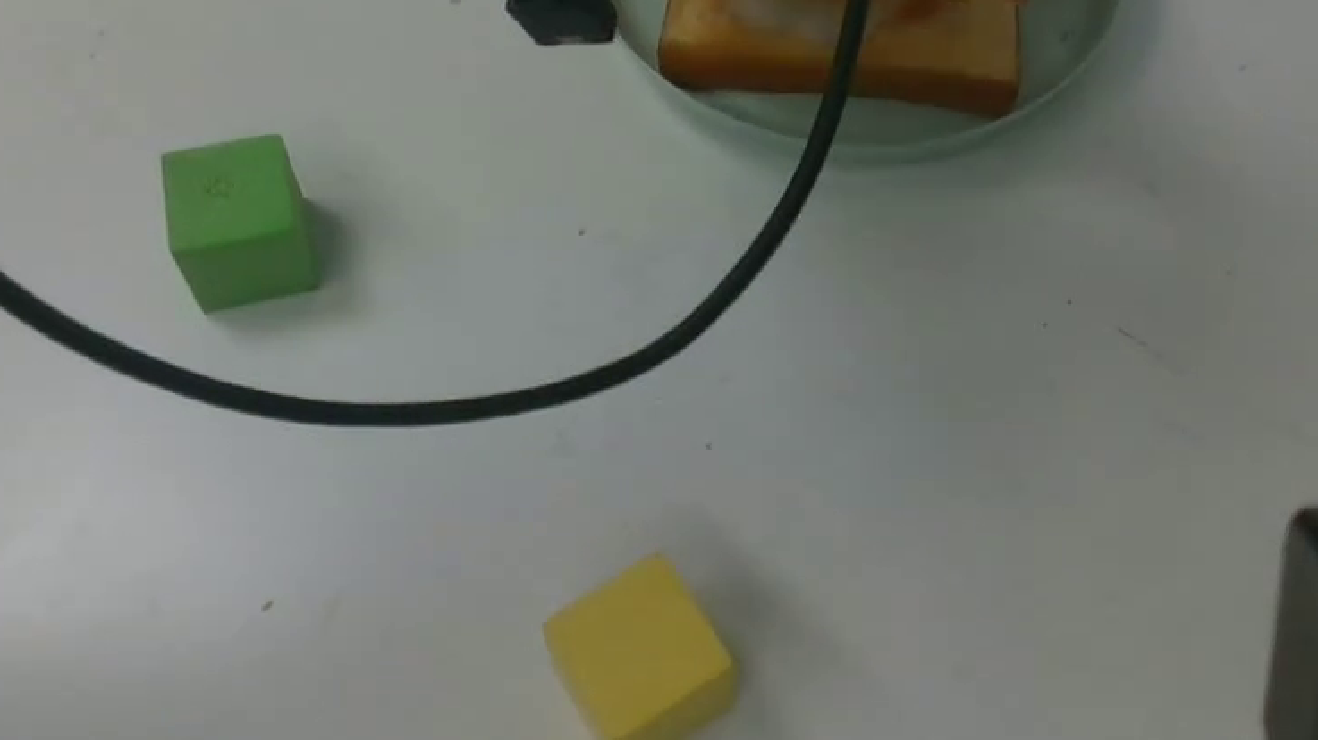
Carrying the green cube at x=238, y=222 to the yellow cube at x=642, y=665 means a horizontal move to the right in the frame.
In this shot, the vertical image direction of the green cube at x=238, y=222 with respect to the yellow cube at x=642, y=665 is up.
